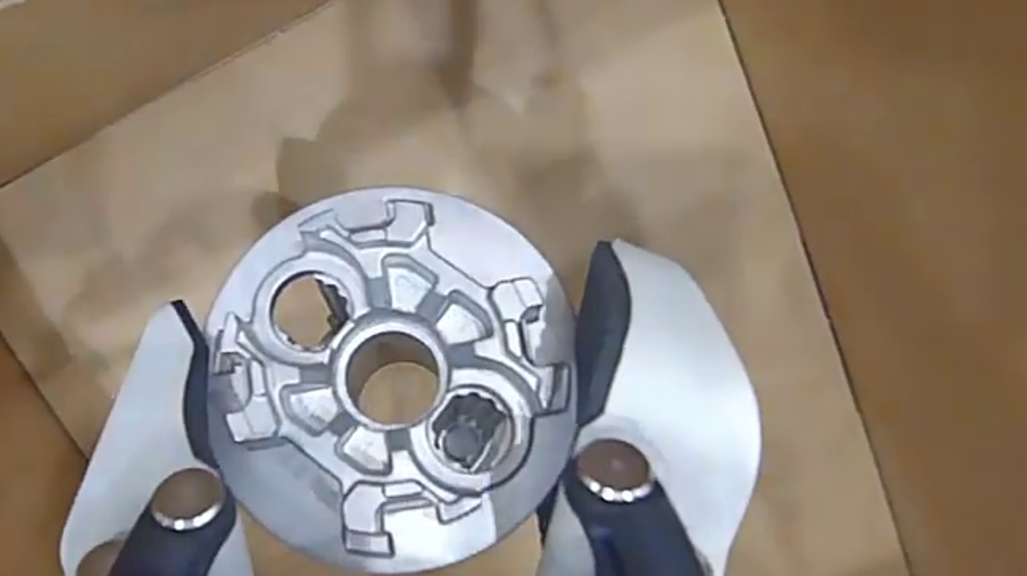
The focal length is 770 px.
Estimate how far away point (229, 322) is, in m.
0.120
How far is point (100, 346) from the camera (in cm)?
22.1
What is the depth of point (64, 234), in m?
0.210
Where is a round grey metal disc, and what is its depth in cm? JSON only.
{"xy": [413, 273], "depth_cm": 11.8}
